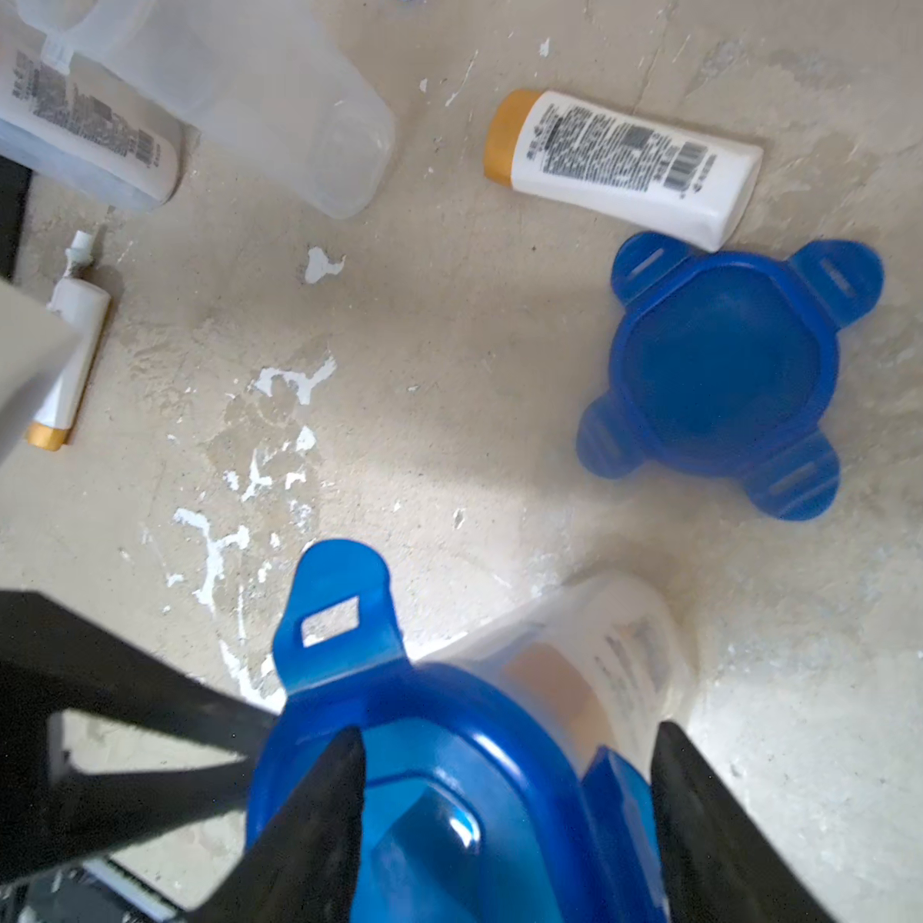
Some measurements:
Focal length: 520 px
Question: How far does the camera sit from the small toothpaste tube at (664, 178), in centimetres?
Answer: 20.5 centimetres

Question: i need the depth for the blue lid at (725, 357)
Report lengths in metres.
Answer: 0.211 metres

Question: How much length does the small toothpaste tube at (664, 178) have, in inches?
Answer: 4.8 inches

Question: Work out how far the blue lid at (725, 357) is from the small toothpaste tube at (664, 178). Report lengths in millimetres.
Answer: 70 millimetres

